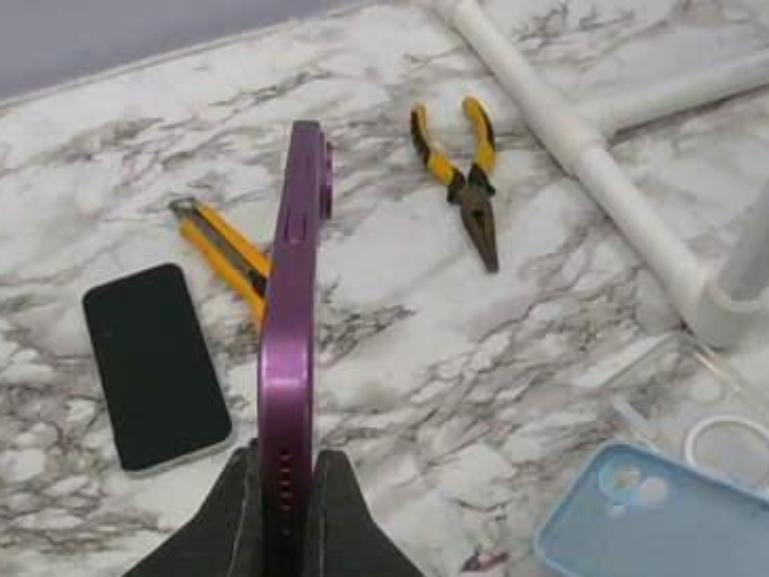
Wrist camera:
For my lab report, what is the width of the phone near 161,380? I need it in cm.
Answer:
about 6.9cm
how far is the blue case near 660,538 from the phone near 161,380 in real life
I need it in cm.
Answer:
about 29.6cm
